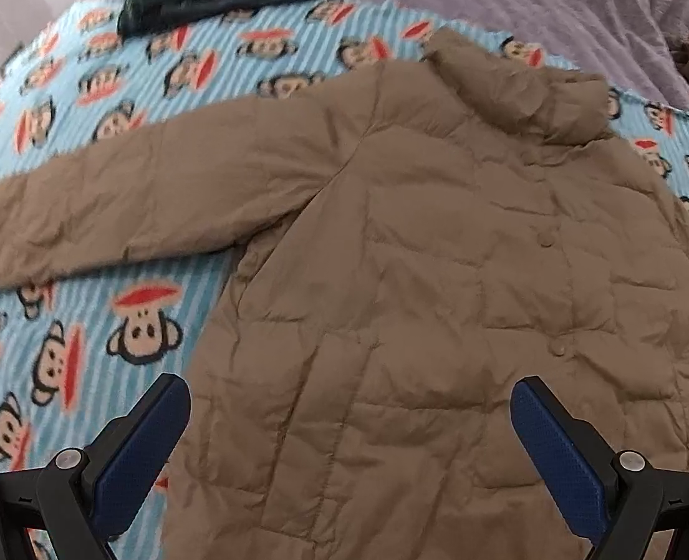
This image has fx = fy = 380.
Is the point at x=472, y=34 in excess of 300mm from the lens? yes
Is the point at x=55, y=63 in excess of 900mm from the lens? no
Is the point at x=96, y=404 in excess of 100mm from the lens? yes
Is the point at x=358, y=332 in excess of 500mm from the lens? no
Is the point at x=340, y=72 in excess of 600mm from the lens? no
